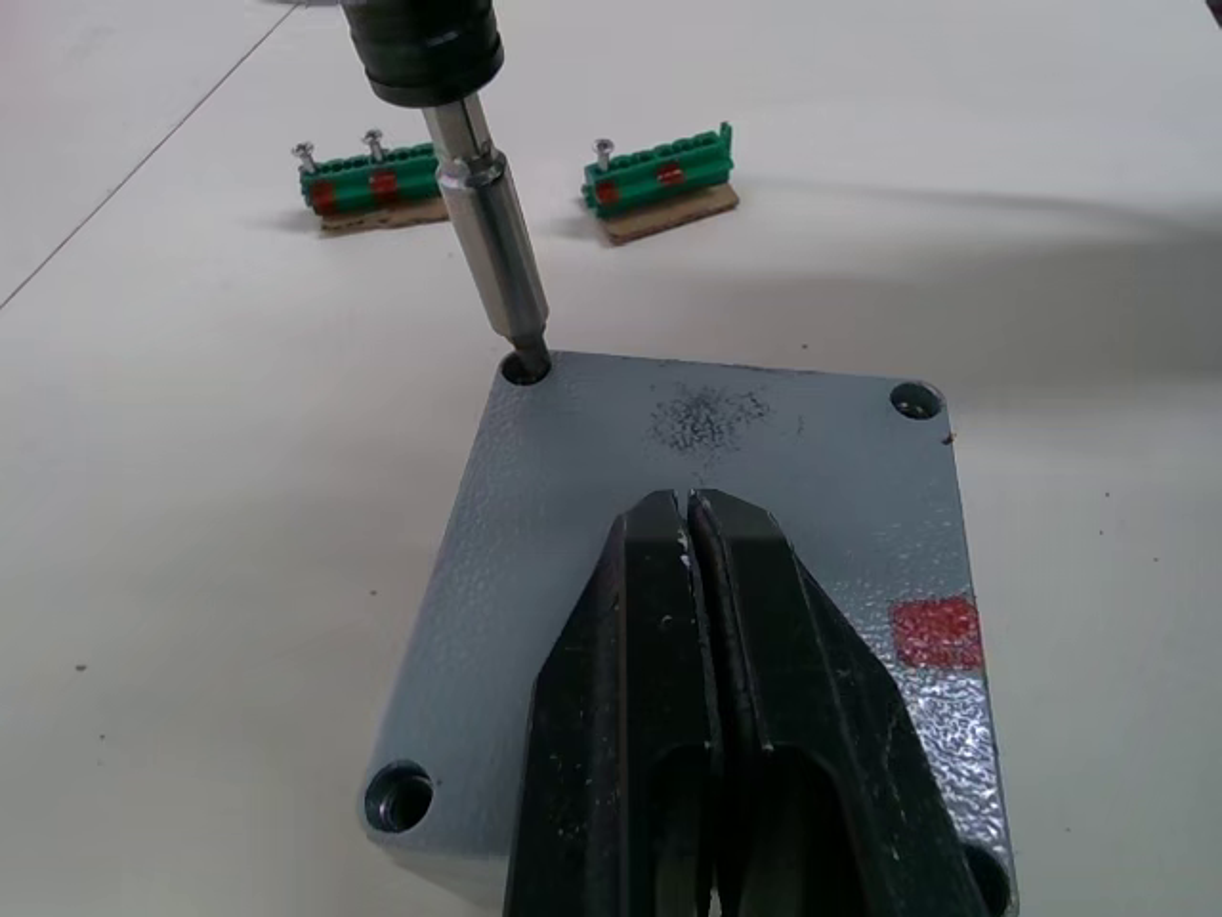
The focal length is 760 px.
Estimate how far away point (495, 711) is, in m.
0.09
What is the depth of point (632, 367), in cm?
12.2
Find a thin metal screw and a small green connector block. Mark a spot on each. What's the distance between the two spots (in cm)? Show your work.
Thin metal screw: at (302, 151), depth: about 23.1 cm
Small green connector block: at (659, 172), depth: about 22.9 cm
Offset across the image: about 11.1 cm
Depth offset = 23.1 - 22.9 = 0.2 cm
Distance = sqrt(offset across the image^2 + depth offset^2) = sqrt(11.1^2 + 0.2^2) = 11.1 cm
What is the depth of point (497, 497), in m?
0.11
